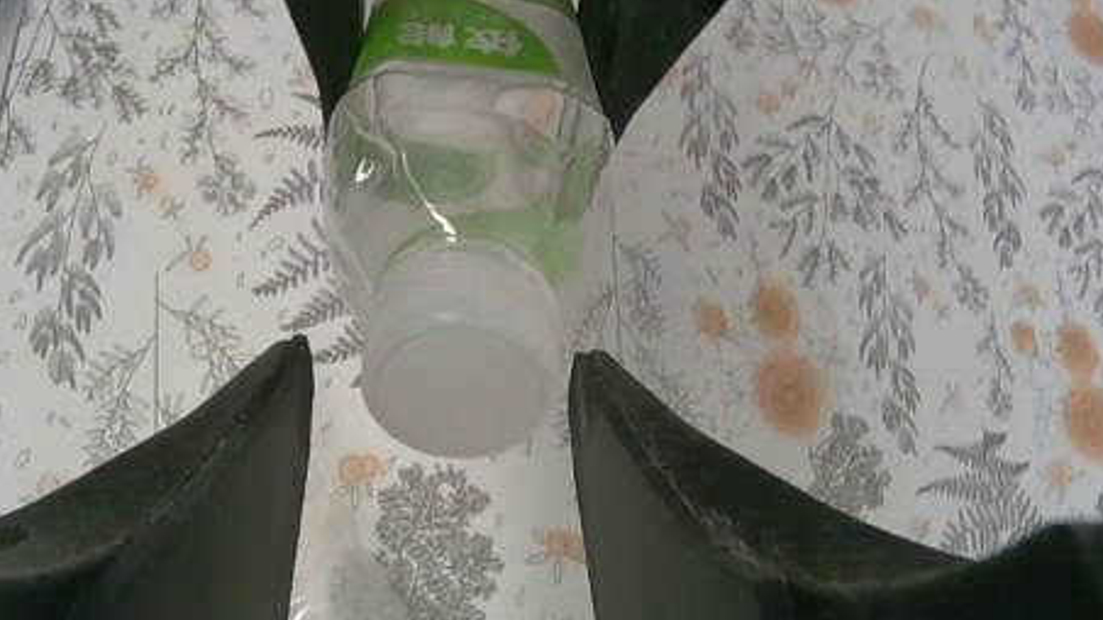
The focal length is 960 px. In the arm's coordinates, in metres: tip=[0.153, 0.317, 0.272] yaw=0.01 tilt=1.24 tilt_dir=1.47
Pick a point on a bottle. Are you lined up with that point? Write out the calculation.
Bottle: pixel (472, 140)
Where the gripper would land if lowered straight down: (433, 375)
Offset right in the image ≈ 0.010 m
Offset up in the image ≈ 0.048 m
Image right, in the arm's axes = (cos(yaw), sin(yaw)) = (cos(0.01), sin(0.01)) = (1.000, 0.010)
Image up, in the arm's axes = (-sin(yaw), cos(yaw)) = (-0.010, 1.000)
Move = offset right · image right + offset up · image up = 0.010 · (1.000, 0.010) + 0.048 · (-0.010, 1.000) = (0.010, 0.048) m
Goal = tip + move = (0.153, 0.317) + (0.010, 0.048) = (0.163, 0.365) m
Distance to move = √(0.010² + 0.048²) = 0.049 m
Lined up (within 0.02 m)? 0.049 ≥ 0.02, so no
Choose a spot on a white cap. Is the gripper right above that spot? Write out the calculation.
White cap: pixel (459, 379)
Where the gripper would land if lowered straight down: (433, 375)
Offset right in the image ≈ 0.005 m
Offset up in the image ≈ 0.000 m
Image right, in the arm's axes = (cos(yaw), sin(yaw)) = (cos(0.01), sin(0.01)) = (1.000, 0.010)
Image up, in the arm's axes = (-sin(yaw), cos(yaw)) = (-0.010, 1.000)
Move = offset right · image right + offset up · image up = 0.005 · (1.000, 0.010) + 0.000 · (-0.010, 1.000) = (0.005, 0.000) m
Goal = tip + move = (0.153, 0.317) + (0.005, 0.000) = (0.158, 0.317) m
Distance to move = √(0.005² + 0.000²) = 0.005 m
Lined up (within 0.02 m)? 0.005 < 0.02, so yes
